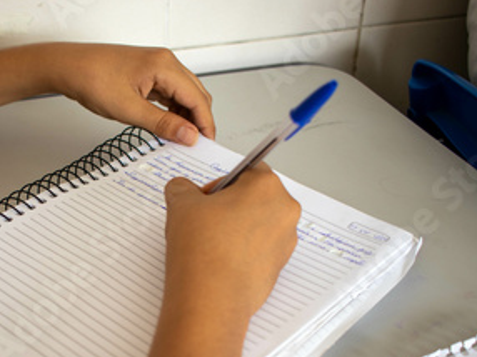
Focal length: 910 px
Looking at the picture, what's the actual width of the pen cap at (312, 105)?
about 1.0 cm
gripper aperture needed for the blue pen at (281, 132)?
about 0.9 cm
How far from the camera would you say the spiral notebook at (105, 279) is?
about 57.9 cm
